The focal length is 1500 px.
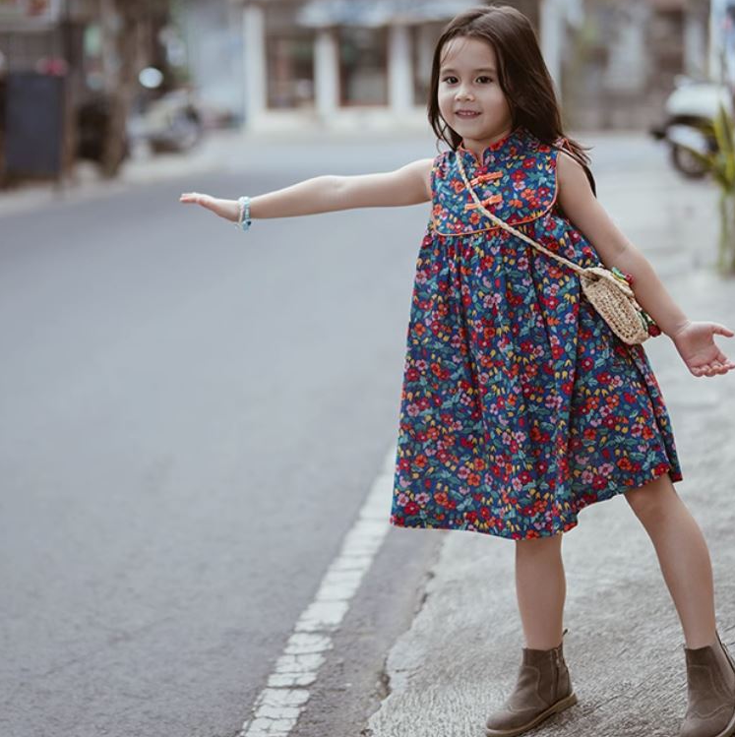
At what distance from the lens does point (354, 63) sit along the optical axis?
47.3 metres

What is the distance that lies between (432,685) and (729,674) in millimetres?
771

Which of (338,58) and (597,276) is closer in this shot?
(597,276)

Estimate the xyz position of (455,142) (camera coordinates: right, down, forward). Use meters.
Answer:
(0.19, -0.49, 3.25)

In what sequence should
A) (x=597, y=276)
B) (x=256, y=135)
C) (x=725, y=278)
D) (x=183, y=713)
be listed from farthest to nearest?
(x=256, y=135) → (x=725, y=278) → (x=183, y=713) → (x=597, y=276)

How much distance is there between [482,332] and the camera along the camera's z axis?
305cm

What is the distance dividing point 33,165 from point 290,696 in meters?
16.4

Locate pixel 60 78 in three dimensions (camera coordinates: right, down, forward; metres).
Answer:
(-3.85, -3.64, 18.82)

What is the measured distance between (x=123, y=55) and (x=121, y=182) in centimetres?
813

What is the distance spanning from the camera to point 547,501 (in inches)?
119

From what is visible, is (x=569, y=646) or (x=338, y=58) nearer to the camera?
(x=569, y=646)

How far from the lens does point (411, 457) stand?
317cm

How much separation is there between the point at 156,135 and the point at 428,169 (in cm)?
2810

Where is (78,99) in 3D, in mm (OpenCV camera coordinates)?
(-5043, -4683, 26133)

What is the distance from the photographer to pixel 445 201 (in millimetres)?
3121

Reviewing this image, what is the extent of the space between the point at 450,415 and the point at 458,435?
0.04 m

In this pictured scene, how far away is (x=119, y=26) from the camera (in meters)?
30.3

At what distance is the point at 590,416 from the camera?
3027 mm

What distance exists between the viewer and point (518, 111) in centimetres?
309

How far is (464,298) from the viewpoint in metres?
3.07

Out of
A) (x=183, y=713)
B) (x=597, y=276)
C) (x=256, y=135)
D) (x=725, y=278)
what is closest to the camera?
(x=597, y=276)

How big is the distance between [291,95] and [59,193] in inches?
1140

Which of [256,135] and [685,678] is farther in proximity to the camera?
[256,135]
